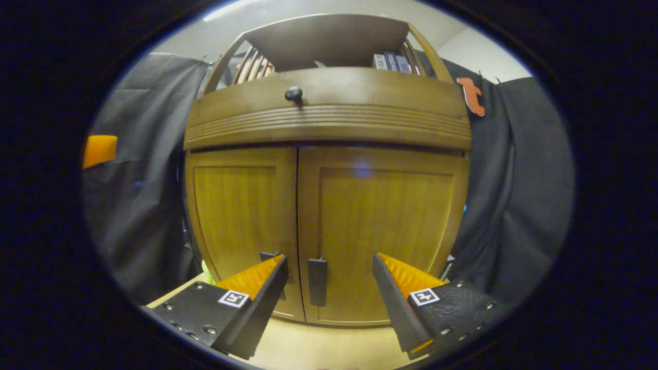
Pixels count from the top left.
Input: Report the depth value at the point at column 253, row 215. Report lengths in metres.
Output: 0.238
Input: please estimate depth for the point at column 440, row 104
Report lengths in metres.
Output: 0.166
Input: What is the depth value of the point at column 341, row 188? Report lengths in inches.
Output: 8.4
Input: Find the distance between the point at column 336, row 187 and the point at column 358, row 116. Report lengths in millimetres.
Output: 107
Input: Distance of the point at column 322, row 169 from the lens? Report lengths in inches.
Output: 8.3
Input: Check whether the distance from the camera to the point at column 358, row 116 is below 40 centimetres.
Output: Yep.
